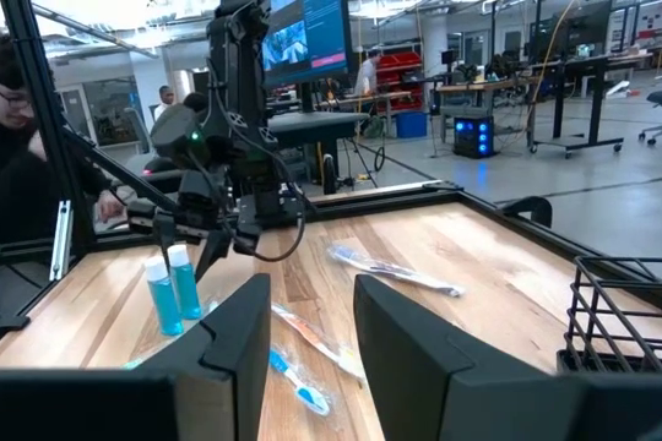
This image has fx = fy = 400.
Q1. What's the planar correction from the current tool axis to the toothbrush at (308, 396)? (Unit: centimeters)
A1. Move 1.7 centimeters right and 20.0 centimeters down.

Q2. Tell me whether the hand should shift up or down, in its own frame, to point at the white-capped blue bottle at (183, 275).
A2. The gripper should go down.

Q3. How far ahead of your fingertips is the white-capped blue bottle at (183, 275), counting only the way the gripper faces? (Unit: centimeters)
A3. That'd be 29.2 centimeters.

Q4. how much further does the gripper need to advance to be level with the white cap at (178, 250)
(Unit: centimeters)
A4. It's 29.8 centimeters.

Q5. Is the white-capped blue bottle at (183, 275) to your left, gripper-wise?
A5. yes

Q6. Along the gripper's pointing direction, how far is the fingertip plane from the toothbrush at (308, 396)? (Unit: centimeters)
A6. Looks like 16.7 centimeters.

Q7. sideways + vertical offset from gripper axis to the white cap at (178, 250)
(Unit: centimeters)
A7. It's 11.7 centimeters left and 12.6 centimeters down.

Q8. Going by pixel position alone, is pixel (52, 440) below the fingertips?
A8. Yes.

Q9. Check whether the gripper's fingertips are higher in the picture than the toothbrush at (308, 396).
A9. Yes.

